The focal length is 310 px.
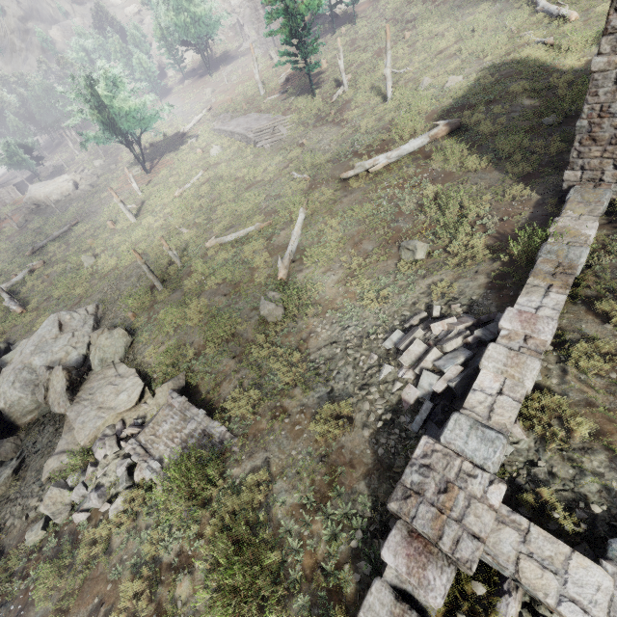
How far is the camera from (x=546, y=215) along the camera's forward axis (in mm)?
9281

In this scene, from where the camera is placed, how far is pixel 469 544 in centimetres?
422

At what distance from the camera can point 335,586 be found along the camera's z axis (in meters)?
5.28

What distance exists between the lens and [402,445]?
6.24 meters

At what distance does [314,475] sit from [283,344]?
4388mm

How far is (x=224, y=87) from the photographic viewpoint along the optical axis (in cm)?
4628

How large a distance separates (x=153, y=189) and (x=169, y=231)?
1144 cm

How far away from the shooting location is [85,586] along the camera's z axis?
7059 mm

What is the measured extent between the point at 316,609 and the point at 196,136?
4218cm

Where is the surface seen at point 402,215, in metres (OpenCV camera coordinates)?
(3.62, -3.58, 11.87)

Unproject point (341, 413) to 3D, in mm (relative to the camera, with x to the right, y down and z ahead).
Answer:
(790, 2486, 7332)

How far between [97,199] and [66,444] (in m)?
32.7

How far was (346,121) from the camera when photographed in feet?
69.7

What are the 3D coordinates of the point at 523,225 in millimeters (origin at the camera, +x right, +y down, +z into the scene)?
(6486, -2522, 9328)

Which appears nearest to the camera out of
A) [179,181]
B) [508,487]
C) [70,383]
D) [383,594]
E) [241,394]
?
[383,594]

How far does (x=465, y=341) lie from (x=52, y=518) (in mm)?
12031

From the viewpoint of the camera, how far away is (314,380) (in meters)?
8.38

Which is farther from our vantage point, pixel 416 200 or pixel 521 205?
pixel 416 200

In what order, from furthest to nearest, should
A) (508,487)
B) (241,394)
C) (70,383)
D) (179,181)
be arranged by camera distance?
(179,181)
(70,383)
(241,394)
(508,487)

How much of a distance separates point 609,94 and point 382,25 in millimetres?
32327

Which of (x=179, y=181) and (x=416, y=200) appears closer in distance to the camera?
(x=416, y=200)

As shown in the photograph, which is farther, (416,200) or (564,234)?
(416,200)

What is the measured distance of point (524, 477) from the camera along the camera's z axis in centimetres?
509
